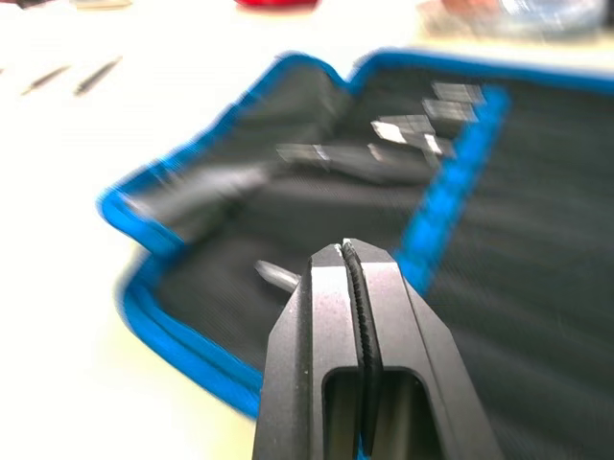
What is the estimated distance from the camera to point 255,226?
17.5 centimetres

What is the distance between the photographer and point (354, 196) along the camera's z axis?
0.178 metres

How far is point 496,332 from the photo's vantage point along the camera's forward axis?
12.8 centimetres

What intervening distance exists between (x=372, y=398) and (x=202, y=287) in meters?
0.106

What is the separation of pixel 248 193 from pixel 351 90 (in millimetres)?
112

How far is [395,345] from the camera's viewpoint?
6.1cm

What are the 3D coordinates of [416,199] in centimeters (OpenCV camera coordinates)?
(5.0, -1.3, 17.3)

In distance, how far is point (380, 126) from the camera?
21.5cm

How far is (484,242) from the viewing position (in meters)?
0.154

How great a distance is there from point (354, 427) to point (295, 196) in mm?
130

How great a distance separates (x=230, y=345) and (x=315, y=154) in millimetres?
111

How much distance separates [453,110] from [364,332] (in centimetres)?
19.2

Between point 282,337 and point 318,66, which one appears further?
point 318,66

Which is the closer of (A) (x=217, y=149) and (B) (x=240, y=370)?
(B) (x=240, y=370)

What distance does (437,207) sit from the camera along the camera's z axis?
0.169m

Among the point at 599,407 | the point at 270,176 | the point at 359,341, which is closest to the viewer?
the point at 359,341

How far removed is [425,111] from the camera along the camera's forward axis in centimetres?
22.1

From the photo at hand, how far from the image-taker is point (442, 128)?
20.8 centimetres

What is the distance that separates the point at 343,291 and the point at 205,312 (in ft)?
0.291

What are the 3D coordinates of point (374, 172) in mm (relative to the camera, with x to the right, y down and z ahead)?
(33, -27, 186)

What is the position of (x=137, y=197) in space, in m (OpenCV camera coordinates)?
(-0.081, -0.014, 0.178)

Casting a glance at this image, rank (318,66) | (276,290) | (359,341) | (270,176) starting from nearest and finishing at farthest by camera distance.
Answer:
(359,341) < (276,290) < (270,176) < (318,66)

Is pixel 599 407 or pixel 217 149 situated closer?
pixel 599 407
